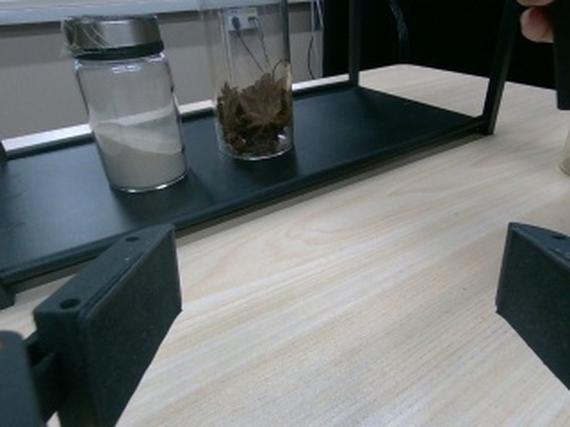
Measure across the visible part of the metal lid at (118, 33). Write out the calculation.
Physical size ≈ 5.1 cm
Edges: (65, 37), (157, 31)
Size in the image = sqrt((157 - 65)^2 + (37 - 31)^2) = 92 px
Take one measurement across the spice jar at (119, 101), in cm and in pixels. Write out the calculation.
Physical size ≈ 5.3 cm
Edges: (88, 110), (172, 87)
Size in the image = sqrt((172 - 88)^2 + (110 - 87)^2) = 87 px
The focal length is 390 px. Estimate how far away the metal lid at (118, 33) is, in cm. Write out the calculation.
Depth = focal length * physical size / size in the image = 390 * 5.1 / 92 = 21.6 cm
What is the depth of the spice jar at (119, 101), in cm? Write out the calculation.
Depth = focal length * physical size / size in the image = 390 * 5.3 / 87 = 23.8 cm
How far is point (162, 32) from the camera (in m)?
1.45
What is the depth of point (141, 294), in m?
0.08
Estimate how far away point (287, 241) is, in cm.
22.7
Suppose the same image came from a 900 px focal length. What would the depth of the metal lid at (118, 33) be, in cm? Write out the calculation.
Depth = focal length * physical size / size in the image = 900 * 5.1 / 92 = 49.9 cm
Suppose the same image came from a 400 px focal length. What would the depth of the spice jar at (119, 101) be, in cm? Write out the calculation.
Depth = focal length * physical size / size in the image = 400 * 5.3 / 87 = 24.4 cm
